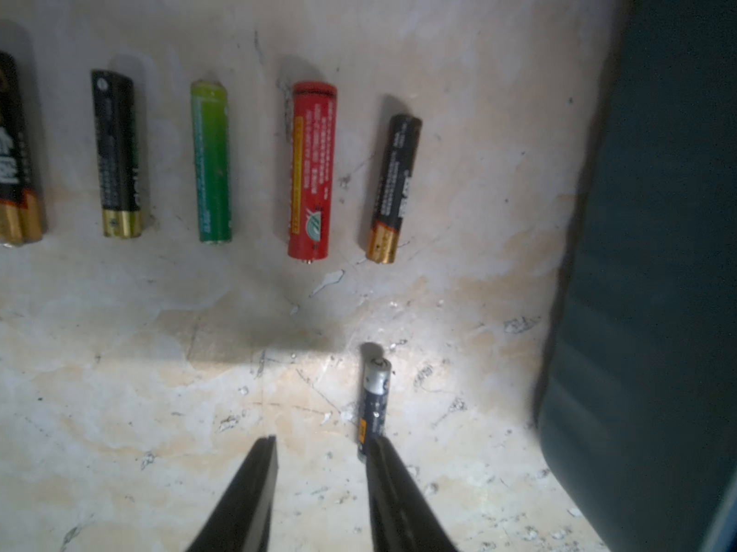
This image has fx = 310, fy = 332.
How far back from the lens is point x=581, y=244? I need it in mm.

Estimated at 118 mm.

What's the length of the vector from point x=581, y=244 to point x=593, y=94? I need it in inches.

approx 1.8 in

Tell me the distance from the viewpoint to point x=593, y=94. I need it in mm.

About 113 mm.

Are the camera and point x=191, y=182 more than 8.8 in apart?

No.

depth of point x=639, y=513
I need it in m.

0.093 m or so.

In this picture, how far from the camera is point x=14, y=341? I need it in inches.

3.7 in, roughly.

